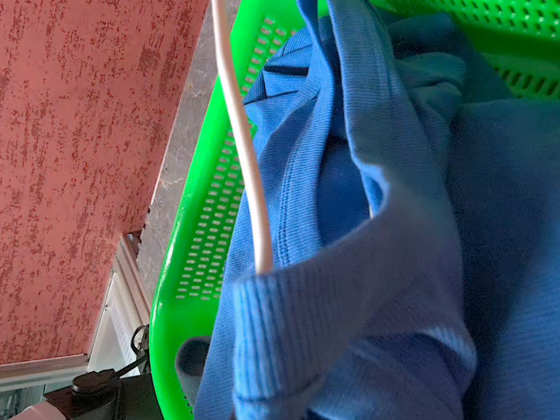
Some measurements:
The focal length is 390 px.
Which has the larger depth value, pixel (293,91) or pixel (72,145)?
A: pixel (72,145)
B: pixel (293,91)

A

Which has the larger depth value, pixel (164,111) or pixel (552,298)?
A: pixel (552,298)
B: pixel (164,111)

B

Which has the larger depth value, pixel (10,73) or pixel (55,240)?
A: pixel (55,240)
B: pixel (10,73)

A

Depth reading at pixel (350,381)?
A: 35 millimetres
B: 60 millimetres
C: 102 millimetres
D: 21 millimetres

C

